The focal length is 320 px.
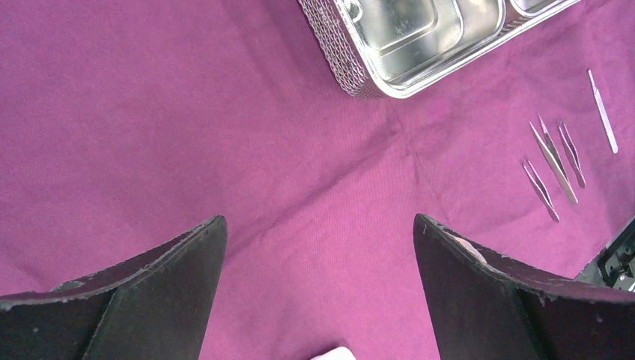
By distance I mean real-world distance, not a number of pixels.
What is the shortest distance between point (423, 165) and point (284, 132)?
0.485 feet

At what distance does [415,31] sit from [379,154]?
0.123 metres

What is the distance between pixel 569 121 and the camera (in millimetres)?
404

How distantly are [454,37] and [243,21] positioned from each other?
208 millimetres

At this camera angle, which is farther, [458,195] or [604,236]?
[604,236]

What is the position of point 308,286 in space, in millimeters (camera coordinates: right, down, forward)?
(-13, 96, 296)

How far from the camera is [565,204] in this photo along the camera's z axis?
1.349 ft

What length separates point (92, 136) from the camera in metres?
0.230

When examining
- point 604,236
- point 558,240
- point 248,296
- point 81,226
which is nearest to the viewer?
point 81,226

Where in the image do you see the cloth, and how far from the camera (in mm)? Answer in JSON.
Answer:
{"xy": [225, 112], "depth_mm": 261}

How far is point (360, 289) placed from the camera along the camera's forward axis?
31.5cm

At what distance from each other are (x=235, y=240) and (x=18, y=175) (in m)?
0.153

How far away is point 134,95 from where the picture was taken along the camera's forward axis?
0.238 m

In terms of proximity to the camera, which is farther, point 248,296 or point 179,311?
point 248,296

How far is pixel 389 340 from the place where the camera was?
33.0 centimetres

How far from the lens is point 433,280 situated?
119 mm

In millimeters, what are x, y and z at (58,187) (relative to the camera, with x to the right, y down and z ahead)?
(-186, 4, 225)

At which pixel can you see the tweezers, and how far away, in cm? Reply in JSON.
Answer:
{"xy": [555, 160], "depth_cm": 39.9}

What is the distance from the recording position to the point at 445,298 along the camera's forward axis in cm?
10.8
